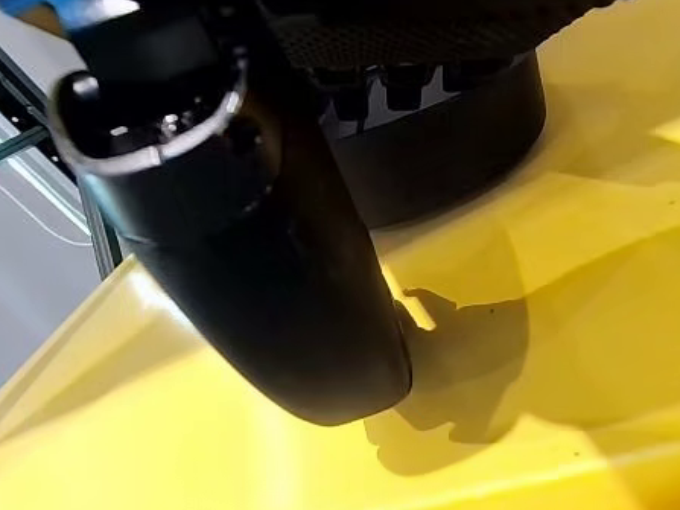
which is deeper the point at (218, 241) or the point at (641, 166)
the point at (641, 166)
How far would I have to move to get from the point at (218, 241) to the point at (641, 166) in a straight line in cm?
11.1 centimeters
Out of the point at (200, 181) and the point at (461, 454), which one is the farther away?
the point at (461, 454)
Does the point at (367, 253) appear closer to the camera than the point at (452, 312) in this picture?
yep
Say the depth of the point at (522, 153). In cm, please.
14.3 centimeters
